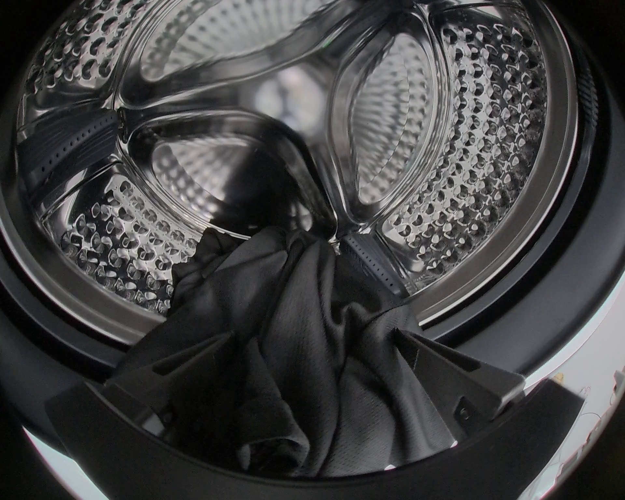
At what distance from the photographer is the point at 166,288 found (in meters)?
0.17

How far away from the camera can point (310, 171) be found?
0.739 feet

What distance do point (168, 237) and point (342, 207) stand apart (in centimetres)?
28.3

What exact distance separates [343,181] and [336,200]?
0.110 feet

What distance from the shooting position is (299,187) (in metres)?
0.25

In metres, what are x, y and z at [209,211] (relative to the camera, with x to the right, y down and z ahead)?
(-0.177, -0.065, 0.263)

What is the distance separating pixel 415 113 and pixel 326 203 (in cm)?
22.8

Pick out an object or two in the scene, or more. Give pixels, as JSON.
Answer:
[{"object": "drum", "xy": [489, 130]}]

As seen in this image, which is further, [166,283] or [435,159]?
[435,159]

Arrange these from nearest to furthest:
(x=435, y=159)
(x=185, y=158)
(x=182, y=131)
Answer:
1. (x=182, y=131)
2. (x=185, y=158)
3. (x=435, y=159)

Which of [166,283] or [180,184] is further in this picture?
[180,184]

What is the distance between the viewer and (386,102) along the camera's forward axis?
0.18 meters

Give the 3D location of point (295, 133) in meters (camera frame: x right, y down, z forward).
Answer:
(-0.020, -0.139, 0.178)

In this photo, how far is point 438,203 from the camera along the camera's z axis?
0.23m

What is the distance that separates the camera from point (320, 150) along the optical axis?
200 mm

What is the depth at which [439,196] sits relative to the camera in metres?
0.23

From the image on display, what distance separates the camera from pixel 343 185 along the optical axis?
10.03 inches
